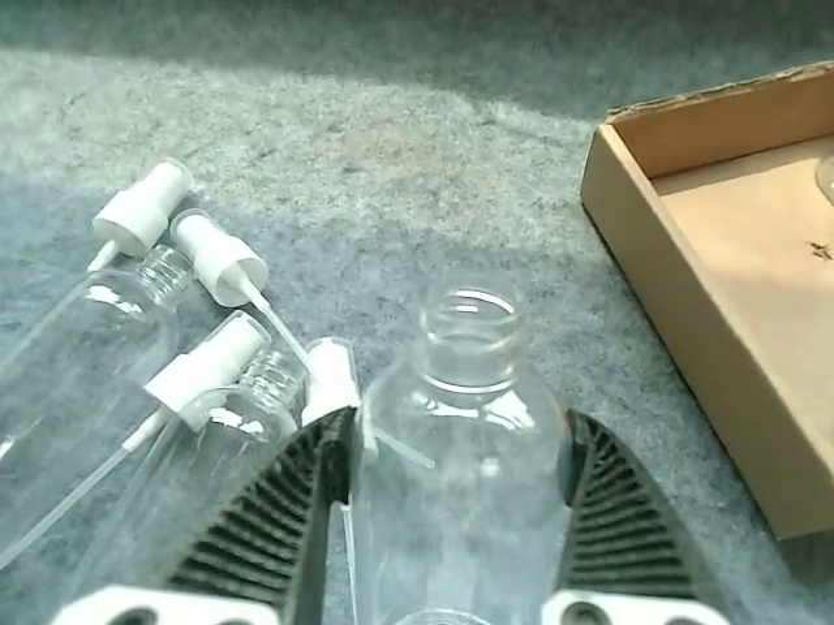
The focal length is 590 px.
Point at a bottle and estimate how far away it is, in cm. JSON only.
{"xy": [111, 361], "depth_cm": 21.8}
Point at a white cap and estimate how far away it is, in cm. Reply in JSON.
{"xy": [224, 261], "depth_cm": 21.5}
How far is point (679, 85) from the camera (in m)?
0.295
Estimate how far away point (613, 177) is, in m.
0.222
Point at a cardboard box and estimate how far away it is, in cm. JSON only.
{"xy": [710, 211], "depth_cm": 25.3}
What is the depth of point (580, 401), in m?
0.211
